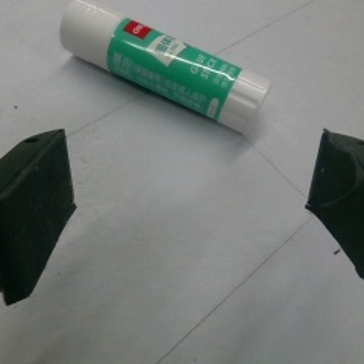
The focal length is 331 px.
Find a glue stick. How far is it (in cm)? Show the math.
Pixel: (163, 63)
Endpoints: (63, 18), (258, 108)
Span in the image = √((258 - 63)² + (108 - 18)²) = 215 px
Physical span ≈ 9.4 cm
Distance = focal length × physical span / span in the image = 331 × 9.4 / 215 = 14.5 cm
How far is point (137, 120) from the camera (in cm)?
15.1
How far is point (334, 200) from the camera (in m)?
0.091
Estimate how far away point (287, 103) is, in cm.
16.4
